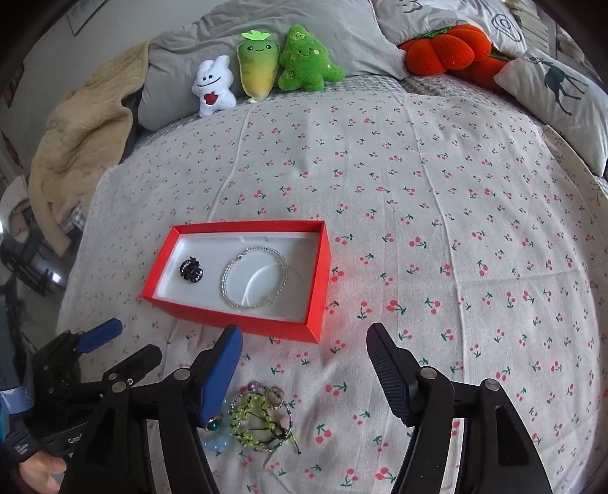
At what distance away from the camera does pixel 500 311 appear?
0.165 metres

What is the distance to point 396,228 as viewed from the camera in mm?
236

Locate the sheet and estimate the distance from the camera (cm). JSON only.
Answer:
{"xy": [456, 227], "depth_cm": 22.0}

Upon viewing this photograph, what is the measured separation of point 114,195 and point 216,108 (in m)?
0.368

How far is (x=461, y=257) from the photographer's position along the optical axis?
0.204 metres

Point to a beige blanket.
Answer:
(80, 144)

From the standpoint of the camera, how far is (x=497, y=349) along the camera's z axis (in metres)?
0.150

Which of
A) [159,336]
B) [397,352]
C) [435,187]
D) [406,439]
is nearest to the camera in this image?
[397,352]

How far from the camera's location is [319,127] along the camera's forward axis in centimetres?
33.0

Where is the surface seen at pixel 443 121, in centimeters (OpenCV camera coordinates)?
(24.2, -25.6, 29.8)

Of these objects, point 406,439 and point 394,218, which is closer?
point 406,439

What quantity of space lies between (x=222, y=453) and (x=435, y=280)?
0.259m

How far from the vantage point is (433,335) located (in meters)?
0.175

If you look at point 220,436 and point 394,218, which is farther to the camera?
point 394,218

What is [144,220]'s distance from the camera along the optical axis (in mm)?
345

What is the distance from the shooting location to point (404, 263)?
0.717ft

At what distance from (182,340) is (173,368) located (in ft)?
0.111

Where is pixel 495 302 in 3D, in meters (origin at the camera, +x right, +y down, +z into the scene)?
(0.185, 0.035, 0.171)

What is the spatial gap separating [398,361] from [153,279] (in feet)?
0.786

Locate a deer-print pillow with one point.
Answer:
(562,87)
